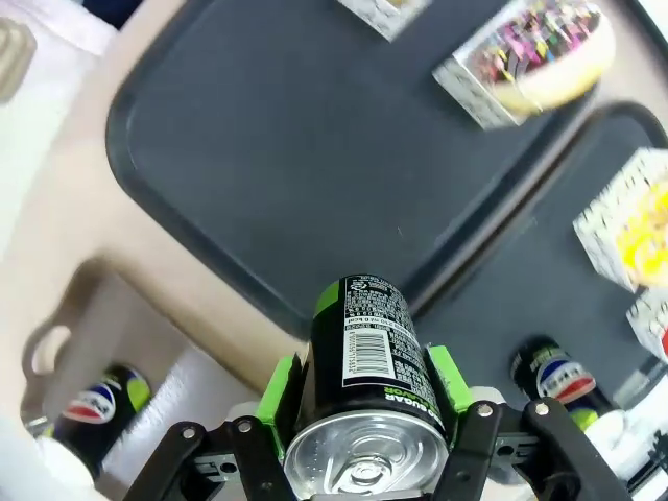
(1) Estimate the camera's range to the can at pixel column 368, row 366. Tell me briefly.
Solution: From the lens, the can at pixel column 368, row 366 is about 11.1 centimeters away.
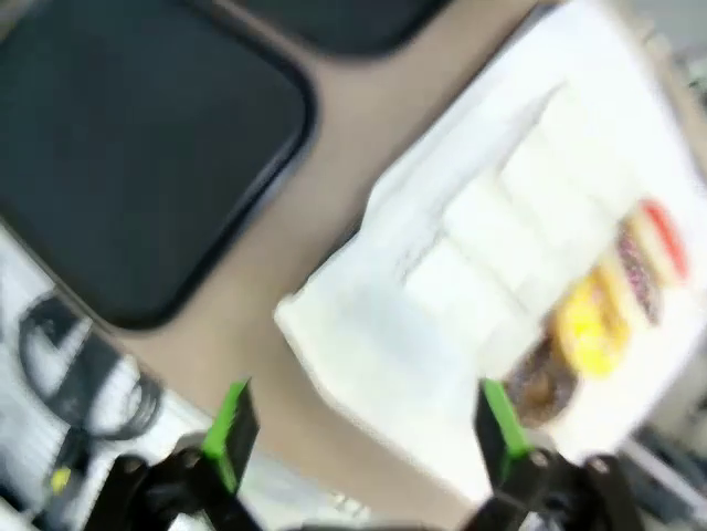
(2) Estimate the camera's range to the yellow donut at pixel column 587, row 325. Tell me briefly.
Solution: From the lens, the yellow donut at pixel column 587, row 325 is about 25.7 centimeters away.
